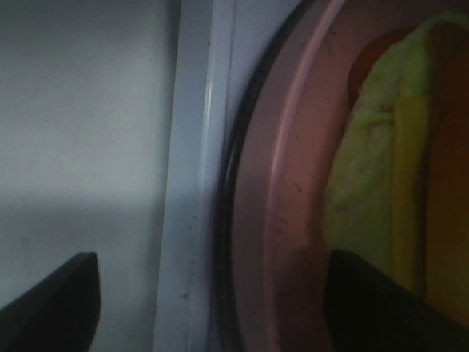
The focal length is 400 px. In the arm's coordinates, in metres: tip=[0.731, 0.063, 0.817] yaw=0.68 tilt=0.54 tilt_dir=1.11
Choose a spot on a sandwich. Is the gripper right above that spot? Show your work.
Sandwich: at (381, 175)
Spot straight below the gripper: (193, 265)
Offset right in the image ≈ 0.058 m
Offset up in the image ≈ 0.030 m
Image right, in the arm's axes = (cos(yaw), sin(yaw)) = (cos(0.68), sin(0.68)) = (0.778, 0.629)
Image up, in the arm's axes = (-sin(yaw), cos(yaw)) = (-0.629, 0.778)
Move = offset right × image right + offset up × image up = 0.058 × (0.778, 0.629) + 0.030 × (-0.629, 0.778) = (0.026, 0.060) m
New position = tip + move = (0.731, 0.063) + (0.026, 0.060) = (0.757, 0.123) m
Distance to move = √(0.026² + 0.060²) = 0.065 m
Lined up (within 0.02 m)? 0.065 ≥ 0.02, so no
